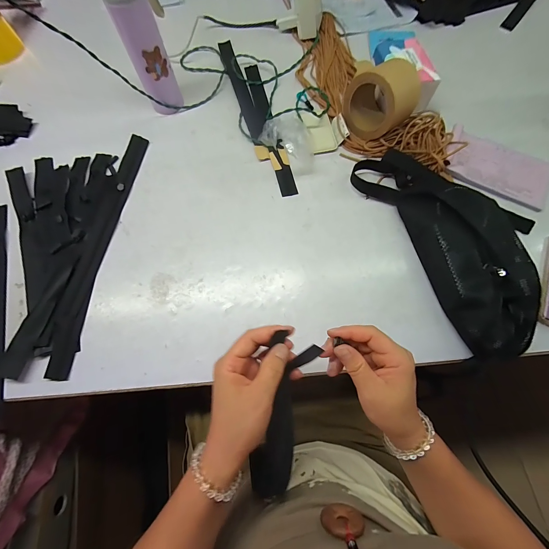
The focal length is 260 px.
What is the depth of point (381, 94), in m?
0.42
